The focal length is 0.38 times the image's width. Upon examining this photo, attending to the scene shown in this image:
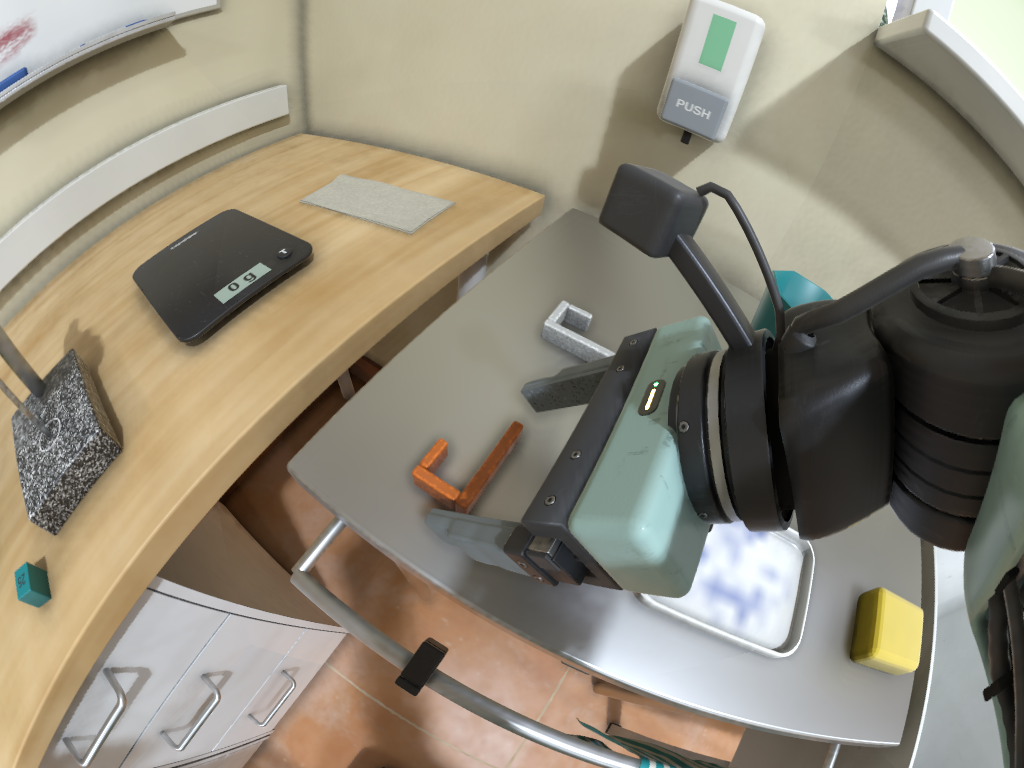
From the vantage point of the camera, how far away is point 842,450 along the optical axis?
7.5 cm

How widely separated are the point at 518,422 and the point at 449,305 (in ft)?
2.05

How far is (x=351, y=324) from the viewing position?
30.9 centimetres

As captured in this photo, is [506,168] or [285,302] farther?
[506,168]

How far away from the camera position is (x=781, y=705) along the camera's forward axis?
0.502 ft

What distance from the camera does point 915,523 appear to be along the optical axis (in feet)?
0.22

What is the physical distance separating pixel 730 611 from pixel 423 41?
787 mm

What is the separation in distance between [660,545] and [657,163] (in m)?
0.49

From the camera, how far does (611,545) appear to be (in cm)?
10.2

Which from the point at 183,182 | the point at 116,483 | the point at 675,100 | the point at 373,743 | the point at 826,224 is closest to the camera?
the point at 116,483

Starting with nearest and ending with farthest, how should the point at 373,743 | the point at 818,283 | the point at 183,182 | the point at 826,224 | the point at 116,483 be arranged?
the point at 116,483 → the point at 826,224 → the point at 818,283 → the point at 183,182 → the point at 373,743

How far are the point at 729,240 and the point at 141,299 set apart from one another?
29.39 inches

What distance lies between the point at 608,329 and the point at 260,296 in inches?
13.39

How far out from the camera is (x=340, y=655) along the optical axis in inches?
29.98

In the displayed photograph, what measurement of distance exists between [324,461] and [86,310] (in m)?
0.45

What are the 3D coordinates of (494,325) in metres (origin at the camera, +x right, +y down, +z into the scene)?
(-0.015, -0.051, 0.331)

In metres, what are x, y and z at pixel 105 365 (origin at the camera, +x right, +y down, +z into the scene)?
(-0.412, -0.019, 0.233)

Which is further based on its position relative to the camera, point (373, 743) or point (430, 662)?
point (373, 743)

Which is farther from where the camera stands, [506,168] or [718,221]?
[506,168]

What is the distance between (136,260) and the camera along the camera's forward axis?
13.11 inches

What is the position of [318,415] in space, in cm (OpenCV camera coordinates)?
(-65.7, 10.7, 119.4)

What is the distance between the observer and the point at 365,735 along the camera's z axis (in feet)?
2.08

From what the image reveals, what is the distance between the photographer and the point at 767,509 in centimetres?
8.9
